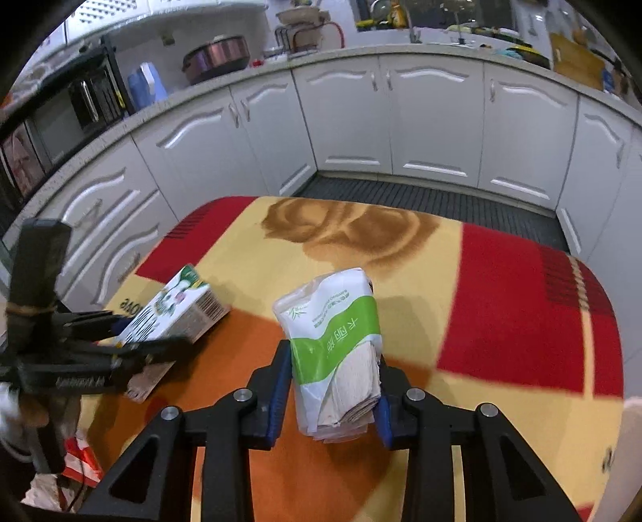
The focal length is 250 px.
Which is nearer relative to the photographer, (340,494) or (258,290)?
(340,494)

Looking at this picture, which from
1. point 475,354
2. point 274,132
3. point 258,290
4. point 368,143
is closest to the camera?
point 475,354

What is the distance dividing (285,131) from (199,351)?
3.907ft

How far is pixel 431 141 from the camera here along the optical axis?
100.7cm

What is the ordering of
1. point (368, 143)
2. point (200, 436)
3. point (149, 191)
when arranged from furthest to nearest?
point (368, 143) → point (149, 191) → point (200, 436)

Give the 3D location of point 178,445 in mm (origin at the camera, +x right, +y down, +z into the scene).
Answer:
(-42, 52, 48)

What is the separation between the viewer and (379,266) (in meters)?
0.199

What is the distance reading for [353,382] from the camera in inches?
3.28

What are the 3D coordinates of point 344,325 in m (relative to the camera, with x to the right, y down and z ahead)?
(0.010, 0.028, 0.105)

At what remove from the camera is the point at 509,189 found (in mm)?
926

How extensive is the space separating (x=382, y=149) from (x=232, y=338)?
1.244 metres

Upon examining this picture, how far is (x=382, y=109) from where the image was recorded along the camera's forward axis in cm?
100.1

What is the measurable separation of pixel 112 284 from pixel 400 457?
2.636 ft

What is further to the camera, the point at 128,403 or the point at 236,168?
the point at 236,168

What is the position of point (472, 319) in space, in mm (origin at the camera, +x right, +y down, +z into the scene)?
(106, 38, 147)

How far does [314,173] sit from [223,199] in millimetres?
1170

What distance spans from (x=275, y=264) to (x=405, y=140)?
113.3 centimetres

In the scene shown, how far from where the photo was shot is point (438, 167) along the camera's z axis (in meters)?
1.087

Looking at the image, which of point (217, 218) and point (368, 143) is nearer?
point (217, 218)

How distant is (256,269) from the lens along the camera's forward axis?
231mm

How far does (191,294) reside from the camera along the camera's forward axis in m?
0.165

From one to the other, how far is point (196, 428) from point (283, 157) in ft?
4.093

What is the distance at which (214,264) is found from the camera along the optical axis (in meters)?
0.253
